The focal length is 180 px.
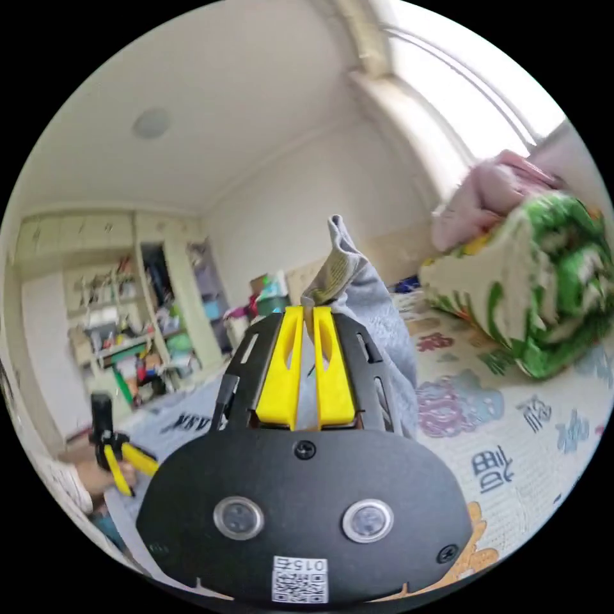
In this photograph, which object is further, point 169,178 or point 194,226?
point 194,226

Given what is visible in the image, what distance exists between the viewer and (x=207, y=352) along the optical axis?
384.4 centimetres

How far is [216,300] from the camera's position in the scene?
14.545ft

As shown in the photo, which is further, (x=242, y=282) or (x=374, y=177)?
(x=242, y=282)

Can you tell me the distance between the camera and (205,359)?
3.756m

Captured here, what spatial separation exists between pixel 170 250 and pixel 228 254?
4.650 feet

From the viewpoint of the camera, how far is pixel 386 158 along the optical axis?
2306mm

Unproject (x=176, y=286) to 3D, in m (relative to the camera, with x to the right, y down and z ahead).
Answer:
(-2.851, -0.593, 3.442)

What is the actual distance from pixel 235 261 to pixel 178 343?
2.256 meters

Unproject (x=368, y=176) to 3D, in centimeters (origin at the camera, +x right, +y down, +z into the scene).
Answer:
(113.1, -239.9, 253.4)

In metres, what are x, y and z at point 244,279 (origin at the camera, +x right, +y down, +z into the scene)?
(-1.371, -0.790, 4.017)

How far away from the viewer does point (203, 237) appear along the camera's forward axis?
4.273m

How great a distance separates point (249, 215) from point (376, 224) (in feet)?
8.792

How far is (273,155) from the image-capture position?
9.881 feet

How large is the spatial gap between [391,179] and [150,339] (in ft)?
17.772

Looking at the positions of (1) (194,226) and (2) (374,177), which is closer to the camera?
(2) (374,177)

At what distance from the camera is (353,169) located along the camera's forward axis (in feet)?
8.502

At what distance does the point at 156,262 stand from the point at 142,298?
887 millimetres

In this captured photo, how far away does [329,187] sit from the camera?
2856mm

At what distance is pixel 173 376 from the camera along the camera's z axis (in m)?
2.926

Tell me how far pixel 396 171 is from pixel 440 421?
357.9 centimetres
